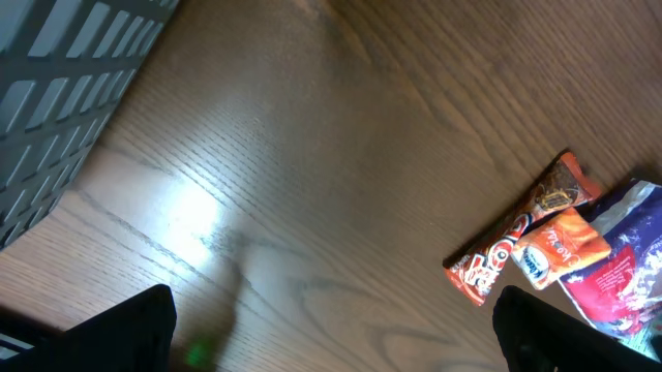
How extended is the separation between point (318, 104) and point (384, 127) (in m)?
0.07

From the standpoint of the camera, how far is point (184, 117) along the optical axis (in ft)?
0.94

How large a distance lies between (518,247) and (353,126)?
211mm

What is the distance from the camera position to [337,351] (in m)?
0.38

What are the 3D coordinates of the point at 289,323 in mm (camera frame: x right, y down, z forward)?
(-48, 149, 363)

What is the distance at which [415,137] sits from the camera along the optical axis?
319 millimetres

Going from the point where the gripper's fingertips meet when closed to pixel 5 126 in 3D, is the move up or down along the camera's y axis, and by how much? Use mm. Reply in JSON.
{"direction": "up", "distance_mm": 57}

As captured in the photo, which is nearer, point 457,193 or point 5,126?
point 5,126

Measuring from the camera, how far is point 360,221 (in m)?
0.34

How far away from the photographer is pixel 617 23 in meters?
0.31

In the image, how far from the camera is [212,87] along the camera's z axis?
0.929ft

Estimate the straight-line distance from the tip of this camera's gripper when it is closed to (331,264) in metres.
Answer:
0.26

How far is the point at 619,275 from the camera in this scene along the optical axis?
0.32m

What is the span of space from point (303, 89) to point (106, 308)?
0.954ft

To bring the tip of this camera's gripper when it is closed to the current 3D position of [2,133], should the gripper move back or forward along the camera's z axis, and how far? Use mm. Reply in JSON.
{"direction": "forward", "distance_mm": 33}

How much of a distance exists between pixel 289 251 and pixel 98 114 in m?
0.20

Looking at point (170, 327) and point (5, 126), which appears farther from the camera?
point (5, 126)

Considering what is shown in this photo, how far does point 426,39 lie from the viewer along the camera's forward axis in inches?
11.54

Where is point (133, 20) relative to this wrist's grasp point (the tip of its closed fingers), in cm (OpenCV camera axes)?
(-10.1, -11.9, 7.5)

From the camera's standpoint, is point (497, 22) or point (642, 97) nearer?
point (497, 22)

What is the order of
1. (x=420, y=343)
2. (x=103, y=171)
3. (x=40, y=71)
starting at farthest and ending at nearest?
(x=420, y=343), (x=103, y=171), (x=40, y=71)

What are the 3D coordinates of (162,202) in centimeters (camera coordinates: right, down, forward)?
(-15.7, 1.4, 30.7)

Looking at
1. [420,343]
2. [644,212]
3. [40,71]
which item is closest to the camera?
[40,71]

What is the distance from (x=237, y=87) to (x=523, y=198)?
1.003 ft

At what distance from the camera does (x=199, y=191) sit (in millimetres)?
308

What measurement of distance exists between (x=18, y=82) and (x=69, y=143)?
9.0 cm

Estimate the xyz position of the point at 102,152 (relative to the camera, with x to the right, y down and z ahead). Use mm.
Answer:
(-199, -30, 288)
